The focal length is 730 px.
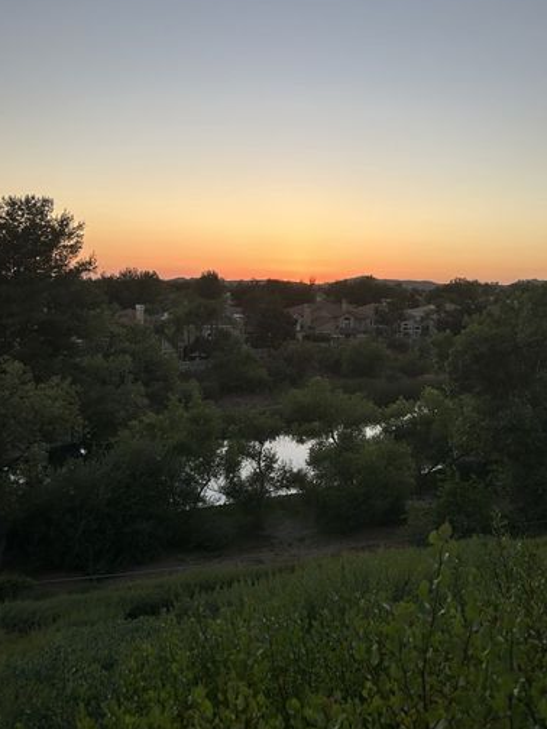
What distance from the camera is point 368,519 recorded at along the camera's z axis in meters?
19.6

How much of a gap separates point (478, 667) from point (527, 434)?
50.1 feet

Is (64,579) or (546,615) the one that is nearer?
(546,615)

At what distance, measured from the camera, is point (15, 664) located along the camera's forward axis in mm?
7561

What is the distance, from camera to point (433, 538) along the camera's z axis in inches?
97.9

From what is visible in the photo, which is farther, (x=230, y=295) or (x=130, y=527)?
(x=230, y=295)

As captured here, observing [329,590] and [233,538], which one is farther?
[233,538]

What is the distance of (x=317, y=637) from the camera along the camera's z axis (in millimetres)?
4373

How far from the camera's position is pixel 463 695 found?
7.43 ft

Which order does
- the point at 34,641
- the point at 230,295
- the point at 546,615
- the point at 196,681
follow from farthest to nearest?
the point at 230,295 → the point at 34,641 → the point at 196,681 → the point at 546,615

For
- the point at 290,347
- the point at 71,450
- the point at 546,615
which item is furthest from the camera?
the point at 290,347

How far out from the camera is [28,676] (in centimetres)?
696

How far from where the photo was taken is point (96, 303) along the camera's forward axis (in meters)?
26.3

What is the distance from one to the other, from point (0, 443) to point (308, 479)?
8.80 metres

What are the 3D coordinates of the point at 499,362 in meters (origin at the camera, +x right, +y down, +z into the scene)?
(5.43, -0.05, 17.47)

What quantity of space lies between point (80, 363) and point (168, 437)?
6.22 meters

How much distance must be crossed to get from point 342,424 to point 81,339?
9.57 m

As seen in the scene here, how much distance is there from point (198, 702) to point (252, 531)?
17.2 metres

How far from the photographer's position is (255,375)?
136 feet

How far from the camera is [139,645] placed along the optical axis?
5.27 metres

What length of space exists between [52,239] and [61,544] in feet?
42.0

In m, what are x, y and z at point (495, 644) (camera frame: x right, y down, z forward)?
(0.78, 0.99, 2.56)

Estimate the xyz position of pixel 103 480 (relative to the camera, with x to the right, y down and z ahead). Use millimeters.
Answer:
(-3945, 2708, 17136)
